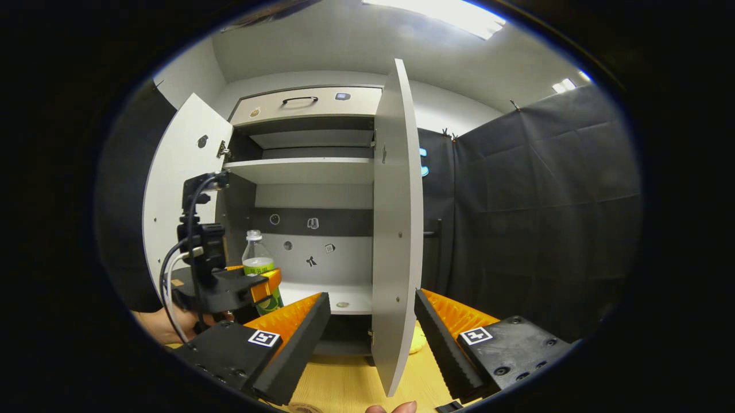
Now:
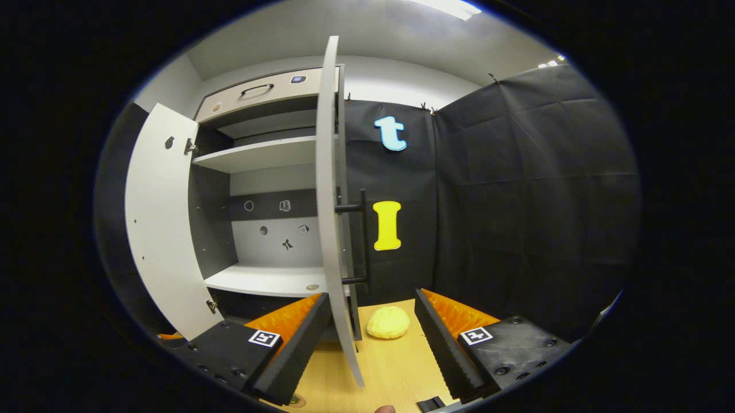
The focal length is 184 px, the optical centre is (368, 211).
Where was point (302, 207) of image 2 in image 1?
[331, 226]
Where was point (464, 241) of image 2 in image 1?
[478, 265]
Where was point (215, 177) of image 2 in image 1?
[242, 186]
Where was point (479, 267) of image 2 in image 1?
[491, 290]
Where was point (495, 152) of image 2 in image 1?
[513, 181]
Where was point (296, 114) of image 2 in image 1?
[333, 132]
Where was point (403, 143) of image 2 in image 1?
[425, 169]
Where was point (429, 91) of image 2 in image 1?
[449, 116]
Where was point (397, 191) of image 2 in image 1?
hidden
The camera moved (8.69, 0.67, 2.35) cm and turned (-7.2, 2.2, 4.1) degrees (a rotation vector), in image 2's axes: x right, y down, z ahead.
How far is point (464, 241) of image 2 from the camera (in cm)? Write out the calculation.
Same point in image 1: (478, 265)
Lens distortion: too large to triangulate
Estimated depth ≈ 98.1 cm
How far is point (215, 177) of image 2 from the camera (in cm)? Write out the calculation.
Same point in image 1: (242, 186)
Lens distortion: too large to triangulate
Estimated depth ≈ 53.2 cm
